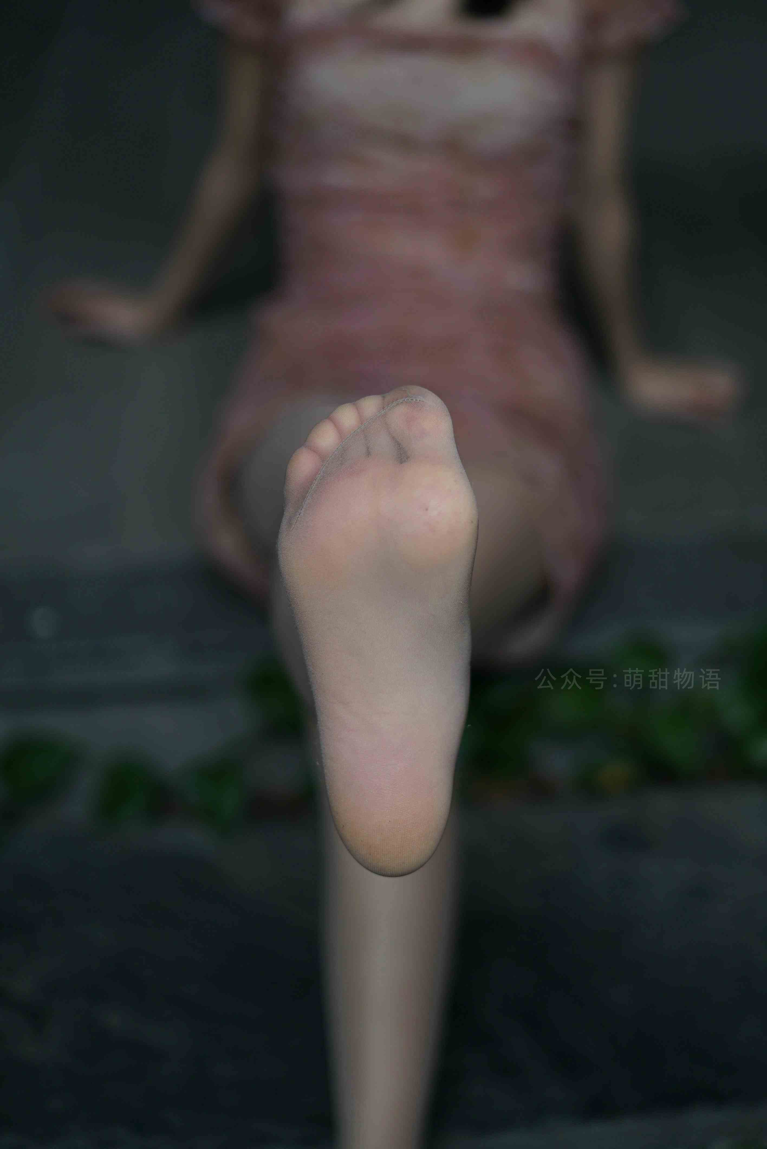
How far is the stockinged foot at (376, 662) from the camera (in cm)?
76.2
